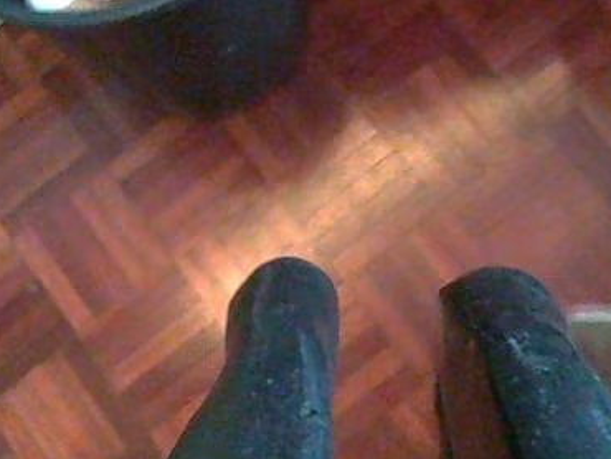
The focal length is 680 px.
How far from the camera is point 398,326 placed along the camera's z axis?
25.06 inches

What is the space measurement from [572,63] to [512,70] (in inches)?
2.34

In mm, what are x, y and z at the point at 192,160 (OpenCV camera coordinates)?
(-115, -68, 682)

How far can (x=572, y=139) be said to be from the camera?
2.120 feet

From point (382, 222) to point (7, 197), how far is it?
385 millimetres

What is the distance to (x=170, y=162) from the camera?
68.5cm

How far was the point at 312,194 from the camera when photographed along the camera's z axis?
66.3 centimetres

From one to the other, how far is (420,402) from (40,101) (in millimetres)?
493

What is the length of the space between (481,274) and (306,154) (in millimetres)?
582

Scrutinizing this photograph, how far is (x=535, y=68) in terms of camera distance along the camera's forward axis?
2.167ft

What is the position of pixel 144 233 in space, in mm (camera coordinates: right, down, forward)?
(-163, 5, 679)

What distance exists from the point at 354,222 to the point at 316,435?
59.6 cm

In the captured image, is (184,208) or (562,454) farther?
(184,208)

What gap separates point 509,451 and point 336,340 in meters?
0.03

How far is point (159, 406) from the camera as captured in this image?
65.0 centimetres

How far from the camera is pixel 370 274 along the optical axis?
2.120 ft

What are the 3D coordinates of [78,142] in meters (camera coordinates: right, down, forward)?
(-0.234, -0.088, 0.698)

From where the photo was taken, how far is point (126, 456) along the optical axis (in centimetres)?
64.7

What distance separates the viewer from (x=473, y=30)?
67.3cm

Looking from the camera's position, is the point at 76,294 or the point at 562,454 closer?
the point at 562,454
